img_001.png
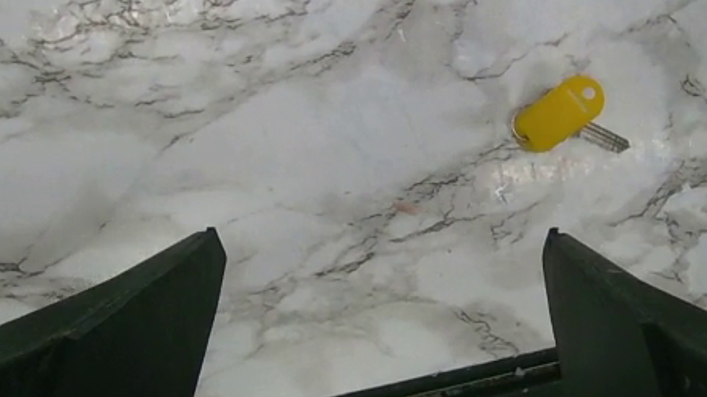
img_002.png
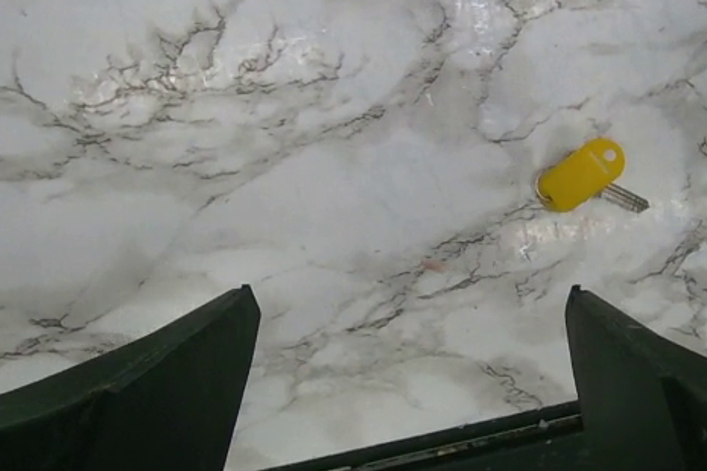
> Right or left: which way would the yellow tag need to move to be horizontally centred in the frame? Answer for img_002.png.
Left
